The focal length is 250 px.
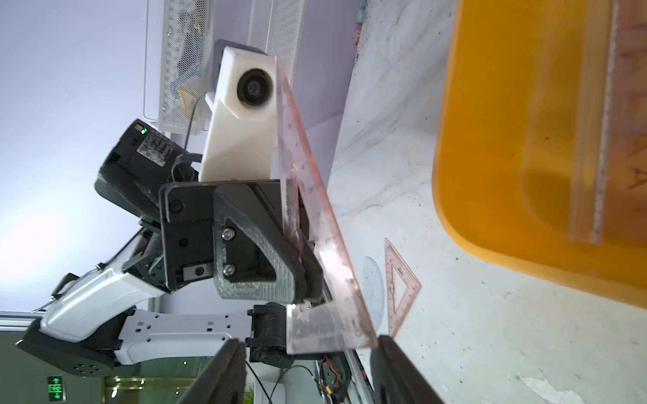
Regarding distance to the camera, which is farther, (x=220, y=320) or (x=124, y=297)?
(x=220, y=320)

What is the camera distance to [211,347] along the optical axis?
0.401 m

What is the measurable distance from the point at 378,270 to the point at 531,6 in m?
0.279

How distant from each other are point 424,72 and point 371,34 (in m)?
0.228

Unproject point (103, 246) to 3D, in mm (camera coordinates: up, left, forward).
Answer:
(-110, 589, 637)

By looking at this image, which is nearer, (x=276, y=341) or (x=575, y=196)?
(x=575, y=196)

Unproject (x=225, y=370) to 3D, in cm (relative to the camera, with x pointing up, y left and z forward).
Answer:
(-4.2, 2.7, 6.6)

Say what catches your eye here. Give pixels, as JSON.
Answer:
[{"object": "pinkish set square", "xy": [324, 235]}]

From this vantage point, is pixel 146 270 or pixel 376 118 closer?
pixel 146 270

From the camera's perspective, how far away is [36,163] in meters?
0.555

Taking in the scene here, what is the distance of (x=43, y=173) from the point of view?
1.851ft

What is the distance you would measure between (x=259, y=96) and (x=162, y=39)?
0.486 metres

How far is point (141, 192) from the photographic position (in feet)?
0.640

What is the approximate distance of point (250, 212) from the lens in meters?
0.133

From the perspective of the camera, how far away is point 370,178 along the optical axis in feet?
1.372

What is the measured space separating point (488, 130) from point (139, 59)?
0.695m

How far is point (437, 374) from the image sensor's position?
0.239 m

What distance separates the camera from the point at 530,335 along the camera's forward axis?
175mm
